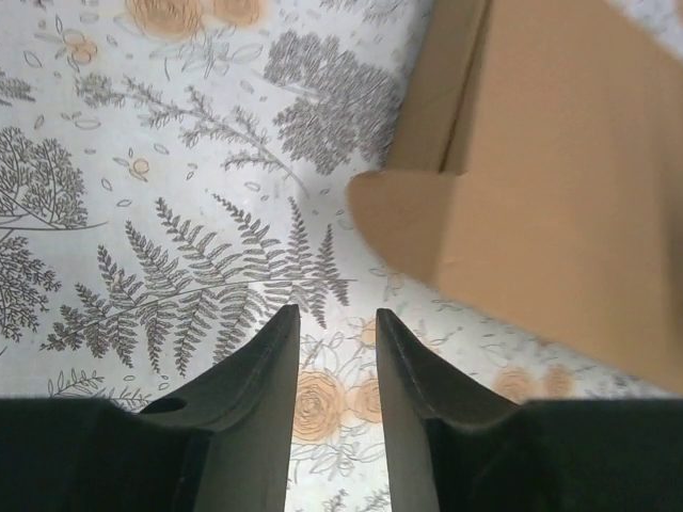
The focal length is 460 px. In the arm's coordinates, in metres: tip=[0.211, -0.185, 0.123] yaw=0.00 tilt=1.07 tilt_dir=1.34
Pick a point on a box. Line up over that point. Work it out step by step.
Box: at (546, 202)
Going straight down, the gripper lands at: (259, 323)
Gap right in the picture ≈ 0.140 m
Gap up in the picture ≈ 0.067 m
Picture right, in the arm's axes = (cos(yaw), sin(yaw)) = (cos(0.00), sin(0.00)) = (1.000, 0.000)
Picture up, in the arm's axes = (-sin(yaw), cos(yaw)) = (0.000, 1.000)
Move = gap right × picture right + gap up × picture up = 0.140 × (1.000, 0.000) + 0.067 × (0.000, 1.000) = (0.140, 0.067) m
Goal = tip + move = (0.211, -0.185) + (0.140, 0.067) = (0.351, -0.118) m
Length of the move = √(0.140² + 0.067²) = 0.155 m
Lined up before moving (within 0.02 m)? 0.155 ≥ 0.02, so no
